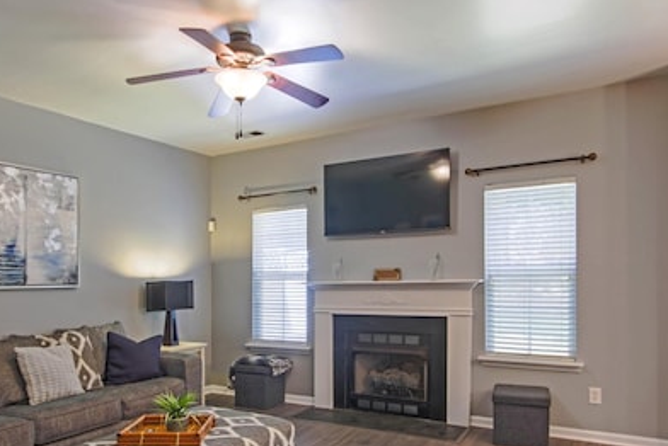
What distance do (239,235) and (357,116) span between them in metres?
1.89

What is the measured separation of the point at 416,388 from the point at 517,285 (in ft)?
3.99

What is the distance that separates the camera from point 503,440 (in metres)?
3.84

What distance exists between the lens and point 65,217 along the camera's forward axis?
4.19 metres

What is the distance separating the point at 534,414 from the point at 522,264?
1.14 meters

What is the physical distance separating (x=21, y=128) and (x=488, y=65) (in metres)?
3.42

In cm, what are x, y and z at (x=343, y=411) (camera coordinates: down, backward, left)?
(170, -473, -7)

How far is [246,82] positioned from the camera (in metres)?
2.79

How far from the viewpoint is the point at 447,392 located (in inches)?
173

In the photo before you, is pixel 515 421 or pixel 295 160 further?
pixel 295 160

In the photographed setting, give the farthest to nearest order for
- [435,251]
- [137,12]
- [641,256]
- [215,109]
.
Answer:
[435,251], [641,256], [215,109], [137,12]

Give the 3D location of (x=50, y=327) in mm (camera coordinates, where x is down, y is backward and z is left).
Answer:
(838, -4020, 2273)

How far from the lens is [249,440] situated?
268 centimetres

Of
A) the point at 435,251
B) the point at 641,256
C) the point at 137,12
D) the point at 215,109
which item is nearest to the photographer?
the point at 137,12

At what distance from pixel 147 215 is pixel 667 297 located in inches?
169

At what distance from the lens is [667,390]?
381 centimetres

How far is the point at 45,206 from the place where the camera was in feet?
13.2

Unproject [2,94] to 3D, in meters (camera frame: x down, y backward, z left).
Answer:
(-0.94, -3.74, 2.44)

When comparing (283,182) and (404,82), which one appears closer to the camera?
(404,82)

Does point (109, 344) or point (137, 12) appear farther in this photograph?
point (109, 344)

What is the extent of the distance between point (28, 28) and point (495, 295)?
372 centimetres

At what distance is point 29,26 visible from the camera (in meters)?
2.74

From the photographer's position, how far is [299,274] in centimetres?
530
